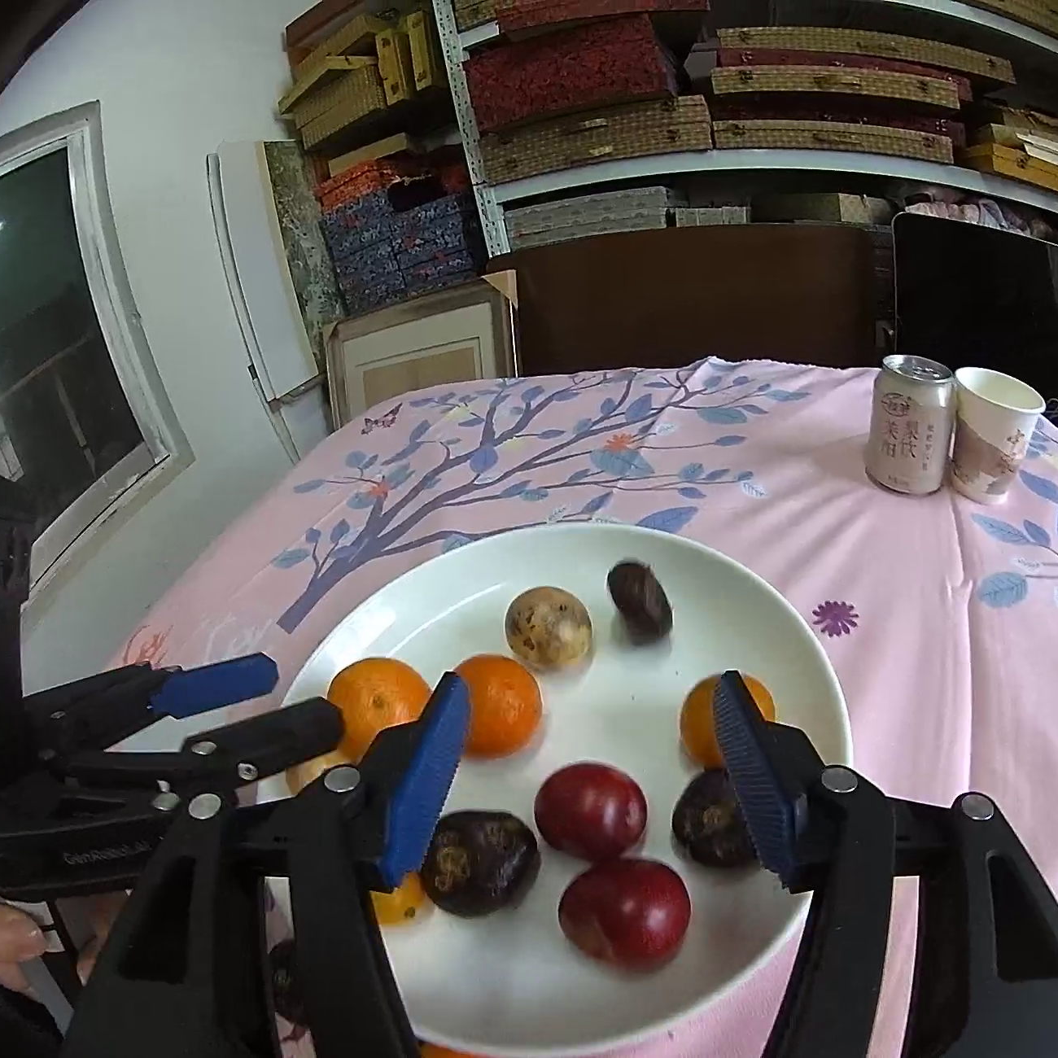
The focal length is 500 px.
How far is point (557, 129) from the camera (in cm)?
81.1
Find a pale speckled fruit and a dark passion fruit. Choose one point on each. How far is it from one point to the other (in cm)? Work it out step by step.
Pale speckled fruit: pixel (548, 627), depth ≈ 22.1 cm
Dark passion fruit: pixel (640, 603), depth ≈ 23.7 cm
Gap in the image plane ≈ 4.3 cm
Depth gap = 23.7 - 22.1 = 1.6 cm
Straight-line distance = √(gap in the image plane² + depth gap²) = √(4.3² + 1.6²) = 4.6 cm
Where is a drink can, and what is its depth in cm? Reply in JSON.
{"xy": [909, 432], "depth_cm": 28.6}
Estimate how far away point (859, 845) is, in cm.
5.8
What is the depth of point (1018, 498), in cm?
27.7
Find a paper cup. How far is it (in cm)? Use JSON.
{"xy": [994, 444], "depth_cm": 25.5}
